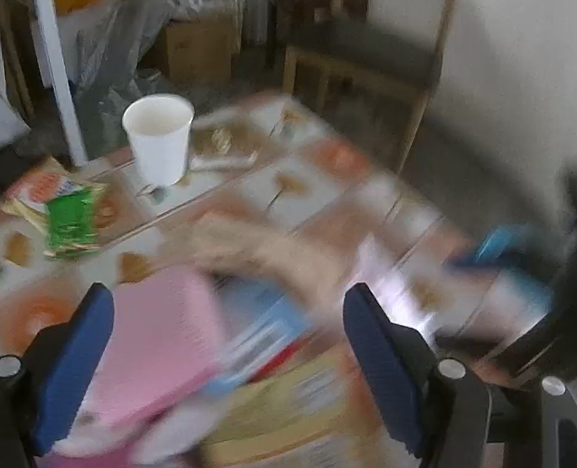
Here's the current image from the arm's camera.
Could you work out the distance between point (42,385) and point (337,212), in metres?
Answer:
0.377
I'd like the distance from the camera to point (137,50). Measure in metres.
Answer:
1.030
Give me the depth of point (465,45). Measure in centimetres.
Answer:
120.8
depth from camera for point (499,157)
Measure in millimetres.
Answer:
1311
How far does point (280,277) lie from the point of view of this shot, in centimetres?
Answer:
23.5
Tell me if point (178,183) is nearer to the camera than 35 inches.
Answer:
Yes.
